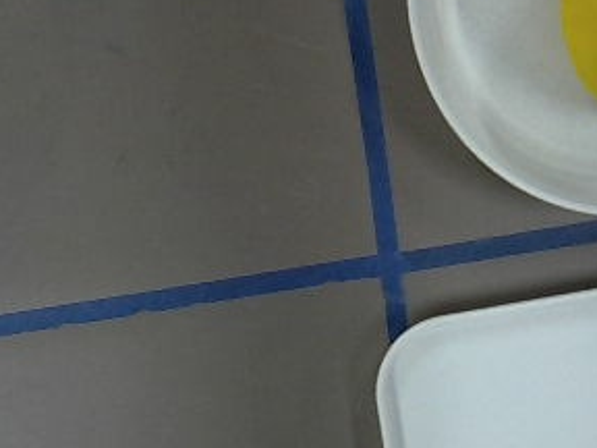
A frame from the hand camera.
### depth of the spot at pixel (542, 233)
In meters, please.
0.455

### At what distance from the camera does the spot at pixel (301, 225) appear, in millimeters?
442

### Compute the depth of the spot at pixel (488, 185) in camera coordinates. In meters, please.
0.450

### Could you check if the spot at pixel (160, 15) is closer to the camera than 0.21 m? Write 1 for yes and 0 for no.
0

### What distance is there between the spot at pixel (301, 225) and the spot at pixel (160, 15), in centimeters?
11.3

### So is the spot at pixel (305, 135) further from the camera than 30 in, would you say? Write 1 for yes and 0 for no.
0

